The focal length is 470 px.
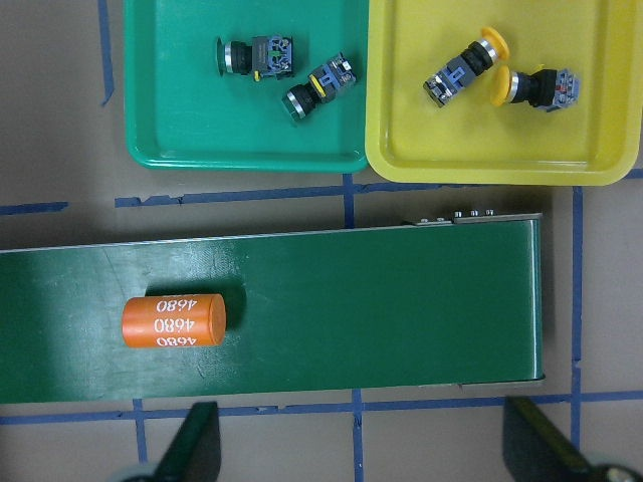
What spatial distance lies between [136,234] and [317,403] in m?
0.270

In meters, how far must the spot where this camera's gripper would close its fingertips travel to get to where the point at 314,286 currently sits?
0.272

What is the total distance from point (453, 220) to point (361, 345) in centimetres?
14.3

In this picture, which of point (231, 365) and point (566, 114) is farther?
point (566, 114)

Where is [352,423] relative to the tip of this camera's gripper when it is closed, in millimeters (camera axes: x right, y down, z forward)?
(20, 143, 355)

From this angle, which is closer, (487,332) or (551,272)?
(487,332)

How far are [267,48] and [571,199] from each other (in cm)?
34.2

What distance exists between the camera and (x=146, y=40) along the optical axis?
18.57 inches

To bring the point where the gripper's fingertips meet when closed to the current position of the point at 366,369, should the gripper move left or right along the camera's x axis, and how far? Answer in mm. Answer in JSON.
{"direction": "right", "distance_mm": 28}

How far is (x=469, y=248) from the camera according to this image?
0.422m

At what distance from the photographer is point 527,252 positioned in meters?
0.421

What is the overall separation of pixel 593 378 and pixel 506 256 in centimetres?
20.0

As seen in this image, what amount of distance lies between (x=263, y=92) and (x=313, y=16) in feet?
0.302

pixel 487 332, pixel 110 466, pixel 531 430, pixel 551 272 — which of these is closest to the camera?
pixel 531 430

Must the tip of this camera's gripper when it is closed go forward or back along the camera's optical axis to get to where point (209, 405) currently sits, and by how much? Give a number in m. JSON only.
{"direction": "back", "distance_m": 0.019}

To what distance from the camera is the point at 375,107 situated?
45.4cm

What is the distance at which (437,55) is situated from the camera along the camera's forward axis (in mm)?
475

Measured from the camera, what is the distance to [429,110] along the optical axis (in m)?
0.480

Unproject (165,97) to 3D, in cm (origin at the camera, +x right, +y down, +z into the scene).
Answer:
(-16.5, -14.9, 48.6)

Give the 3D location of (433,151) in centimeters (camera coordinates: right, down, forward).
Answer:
(11.3, -9.3, 48.3)

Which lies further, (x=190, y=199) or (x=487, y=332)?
(x=190, y=199)

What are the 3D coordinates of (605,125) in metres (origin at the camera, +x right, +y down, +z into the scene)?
(0.283, -0.117, 0.468)

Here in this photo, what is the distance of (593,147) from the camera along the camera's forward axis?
0.475 metres

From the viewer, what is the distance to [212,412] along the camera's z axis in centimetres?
13.8

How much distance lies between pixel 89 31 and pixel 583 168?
524 millimetres

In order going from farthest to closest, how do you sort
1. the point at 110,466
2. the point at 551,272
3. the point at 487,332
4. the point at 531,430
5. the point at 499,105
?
the point at 110,466 → the point at 551,272 → the point at 499,105 → the point at 487,332 → the point at 531,430

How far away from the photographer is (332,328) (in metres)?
0.434
